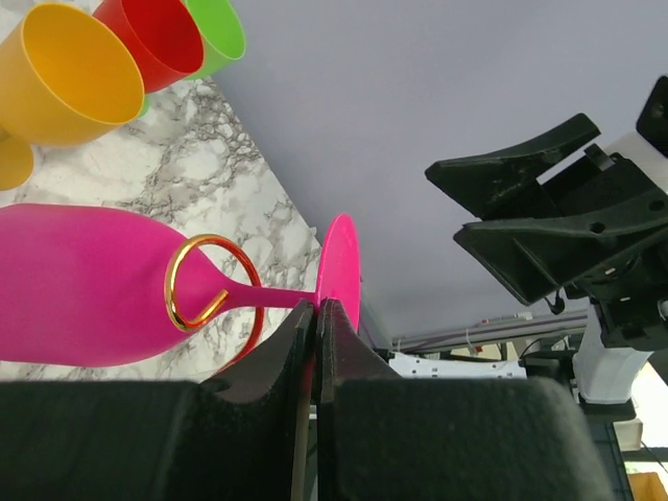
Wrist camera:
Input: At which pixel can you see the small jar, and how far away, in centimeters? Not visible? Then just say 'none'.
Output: none
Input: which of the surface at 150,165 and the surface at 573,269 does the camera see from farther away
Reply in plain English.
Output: The surface at 150,165 is further.
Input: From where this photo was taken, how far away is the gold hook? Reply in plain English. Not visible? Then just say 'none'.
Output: It's about 16.2 cm away.
